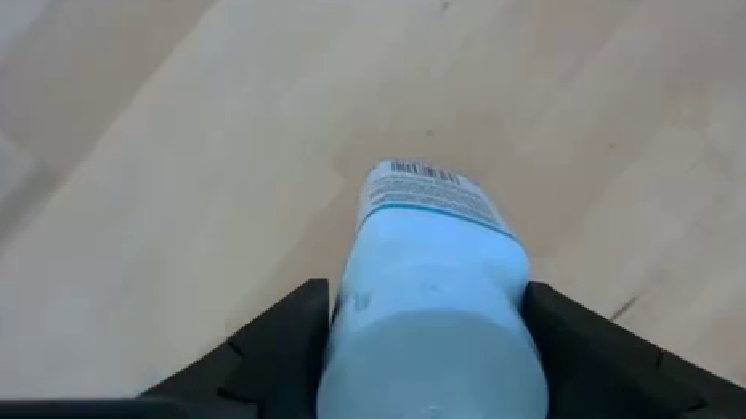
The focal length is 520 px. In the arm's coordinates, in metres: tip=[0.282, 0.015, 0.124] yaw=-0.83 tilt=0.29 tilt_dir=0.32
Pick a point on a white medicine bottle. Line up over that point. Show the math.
White medicine bottle: at (430, 328)
Where the gripper would land: (431, 309)
Error right in the picture ≈ -0.005 m
Error up in the picture ≈ 0.003 m
Picture right, in the arm's axes = (cos(yaw), sin(yaw)) = (cos(-0.83), sin(-0.83)) = (0.675, -0.738)
Picture up, in the arm's axes = (-sin(yaw), cos(yaw)) = (0.738, 0.675)
Move = error right × picture right + error up × picture up = -0.005 × (0.675, -0.738) + 0.003 × (0.738, 0.675) = (-0.001, 0.006) m
Goal = tip + move = (0.282, 0.015) + (-0.001, 0.006) = (0.281, 0.021) m
Length of the move = √((-0.001)² + 0.006²) = 0.006 m
Lined up already (within 0.02 m)? 0.006 < 0.02, so yes
